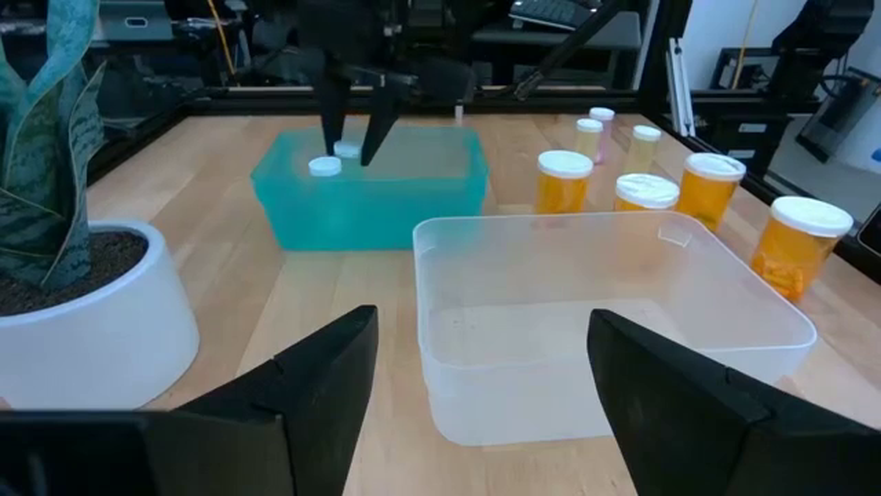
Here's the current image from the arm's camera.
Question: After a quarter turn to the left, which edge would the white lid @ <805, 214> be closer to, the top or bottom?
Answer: top

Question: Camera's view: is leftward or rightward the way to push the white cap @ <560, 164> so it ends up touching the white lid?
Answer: rightward

